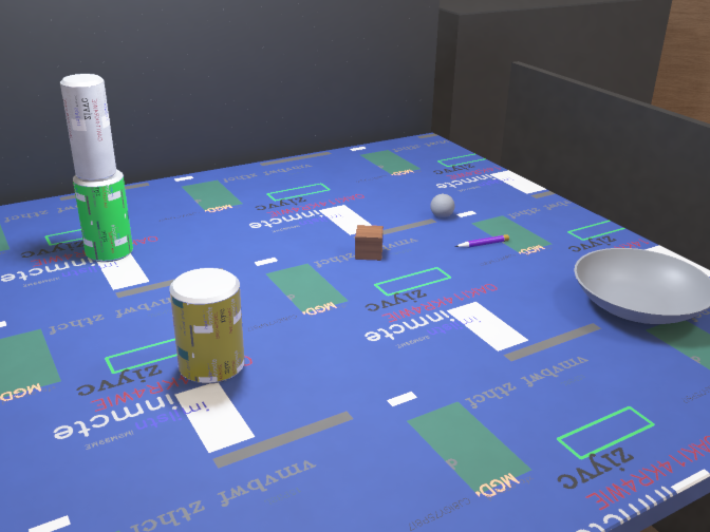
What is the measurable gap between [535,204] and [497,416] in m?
0.592

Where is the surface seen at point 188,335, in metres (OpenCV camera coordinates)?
(-0.177, 0.074, 0.810)

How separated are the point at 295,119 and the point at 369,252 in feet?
1.597

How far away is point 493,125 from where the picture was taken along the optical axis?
7.594 ft

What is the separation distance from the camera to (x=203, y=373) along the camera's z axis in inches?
32.66

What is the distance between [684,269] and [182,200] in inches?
31.42

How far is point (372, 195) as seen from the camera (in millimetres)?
1320

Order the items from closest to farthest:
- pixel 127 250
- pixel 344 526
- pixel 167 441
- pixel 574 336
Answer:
pixel 344 526 → pixel 167 441 → pixel 574 336 → pixel 127 250

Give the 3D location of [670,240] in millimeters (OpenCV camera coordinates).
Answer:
(594, -49, 1406)

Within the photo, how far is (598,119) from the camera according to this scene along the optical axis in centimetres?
149.5

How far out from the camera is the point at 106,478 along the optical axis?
712 mm

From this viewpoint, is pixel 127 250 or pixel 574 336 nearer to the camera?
pixel 574 336

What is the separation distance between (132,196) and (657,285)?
2.792 feet

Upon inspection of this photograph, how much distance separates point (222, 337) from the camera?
81.5 centimetres

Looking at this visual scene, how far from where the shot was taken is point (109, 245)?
1.074 metres

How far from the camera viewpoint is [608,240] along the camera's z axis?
3.871 feet

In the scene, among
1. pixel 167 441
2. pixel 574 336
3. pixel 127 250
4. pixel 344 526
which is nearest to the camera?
pixel 344 526

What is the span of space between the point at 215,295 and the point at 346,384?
17.7 cm

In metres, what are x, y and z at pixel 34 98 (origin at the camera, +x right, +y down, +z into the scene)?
(-0.515, -0.269, 1.233)

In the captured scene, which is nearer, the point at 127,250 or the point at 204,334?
the point at 204,334

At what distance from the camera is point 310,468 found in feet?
2.385

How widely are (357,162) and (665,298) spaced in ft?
2.172

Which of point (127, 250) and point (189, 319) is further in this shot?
point (127, 250)
